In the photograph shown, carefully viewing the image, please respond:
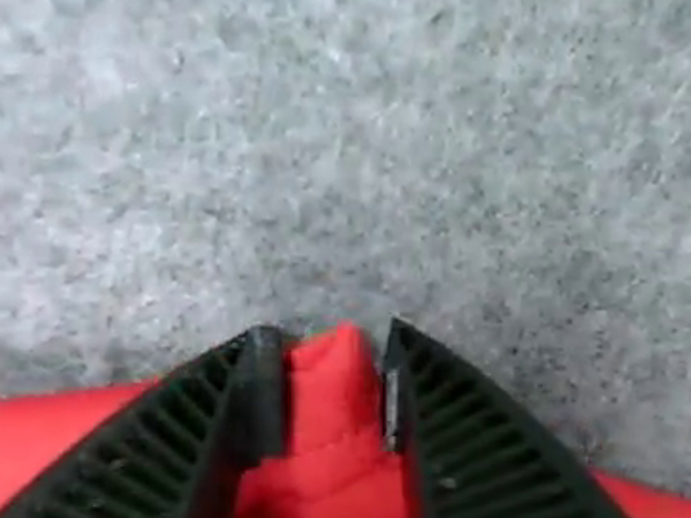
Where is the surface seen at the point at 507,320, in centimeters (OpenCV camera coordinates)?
(2.6, 1.0, 14.3)

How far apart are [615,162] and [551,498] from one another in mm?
63

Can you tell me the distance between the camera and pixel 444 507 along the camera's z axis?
9.4cm

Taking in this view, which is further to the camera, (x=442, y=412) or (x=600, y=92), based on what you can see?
(x=600, y=92)

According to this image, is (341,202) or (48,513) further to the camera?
(341,202)

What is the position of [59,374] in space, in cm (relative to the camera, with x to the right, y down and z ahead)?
(-4.4, 1.8, 13.5)

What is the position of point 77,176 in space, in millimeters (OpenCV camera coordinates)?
(-40, -12, 127)

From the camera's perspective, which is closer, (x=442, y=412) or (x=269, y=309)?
(x=442, y=412)

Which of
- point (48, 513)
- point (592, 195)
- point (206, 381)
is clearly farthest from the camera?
point (592, 195)

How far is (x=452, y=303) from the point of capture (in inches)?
5.56

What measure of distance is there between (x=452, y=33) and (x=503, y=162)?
22 millimetres

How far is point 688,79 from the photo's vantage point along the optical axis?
135 mm

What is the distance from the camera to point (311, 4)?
0.123 meters

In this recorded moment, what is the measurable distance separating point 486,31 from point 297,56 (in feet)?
0.093

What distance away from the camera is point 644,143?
0.138 metres

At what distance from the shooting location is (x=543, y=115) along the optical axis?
13.4 cm

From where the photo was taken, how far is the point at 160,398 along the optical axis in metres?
0.113

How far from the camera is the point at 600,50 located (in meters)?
0.132

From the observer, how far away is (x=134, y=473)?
0.101 m

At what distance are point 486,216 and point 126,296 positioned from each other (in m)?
0.058

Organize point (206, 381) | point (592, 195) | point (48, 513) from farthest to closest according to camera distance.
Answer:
point (592, 195) → point (206, 381) → point (48, 513)

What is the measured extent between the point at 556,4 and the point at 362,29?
0.029 meters
